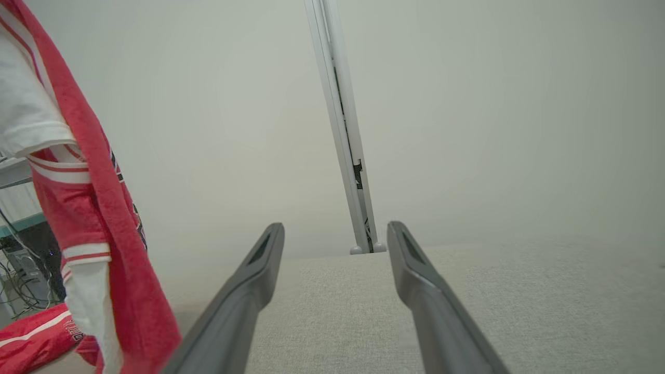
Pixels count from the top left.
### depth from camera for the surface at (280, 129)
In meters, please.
Around 0.721 meters.

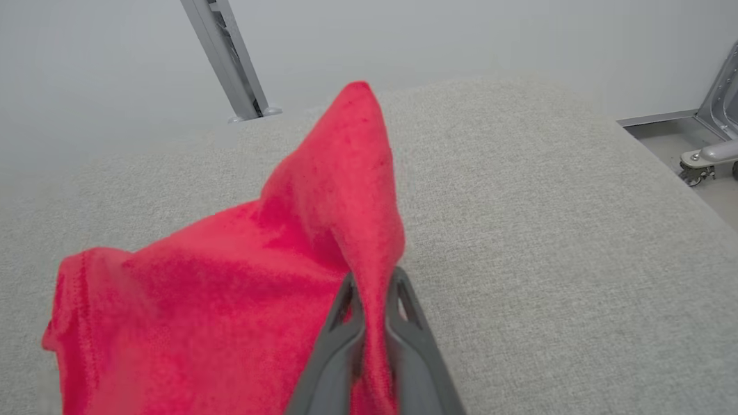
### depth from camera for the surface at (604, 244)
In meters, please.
Around 0.209 meters.

